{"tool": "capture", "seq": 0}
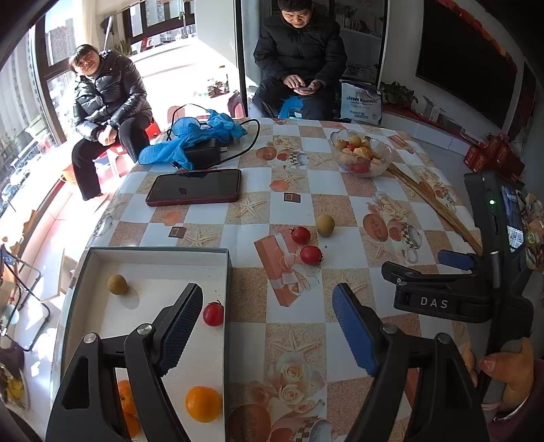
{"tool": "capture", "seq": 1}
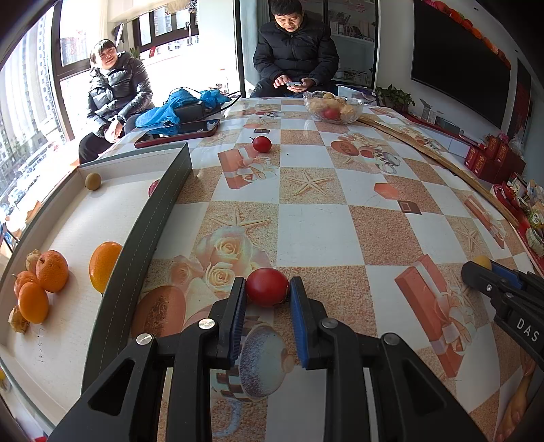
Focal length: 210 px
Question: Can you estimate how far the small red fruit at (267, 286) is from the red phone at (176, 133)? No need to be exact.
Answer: 34 cm

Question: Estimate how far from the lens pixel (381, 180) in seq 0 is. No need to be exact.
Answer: 35 cm

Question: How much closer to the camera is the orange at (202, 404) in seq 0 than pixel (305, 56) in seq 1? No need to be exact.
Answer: 76 cm

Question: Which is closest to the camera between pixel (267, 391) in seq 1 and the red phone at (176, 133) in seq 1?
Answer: pixel (267, 391) in seq 1

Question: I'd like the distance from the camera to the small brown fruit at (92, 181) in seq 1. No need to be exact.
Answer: 21 cm

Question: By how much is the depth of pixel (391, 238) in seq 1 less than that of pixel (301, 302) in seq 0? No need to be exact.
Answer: 6 cm

